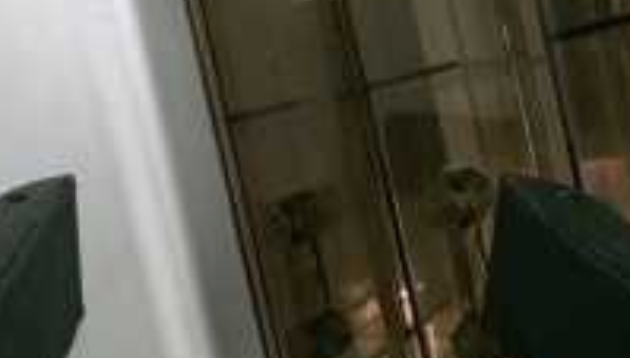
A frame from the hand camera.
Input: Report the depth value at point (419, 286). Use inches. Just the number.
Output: 5.3
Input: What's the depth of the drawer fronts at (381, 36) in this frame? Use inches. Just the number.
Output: 5.2
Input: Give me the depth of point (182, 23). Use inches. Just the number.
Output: 5.9
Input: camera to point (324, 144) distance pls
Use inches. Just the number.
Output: 5.5
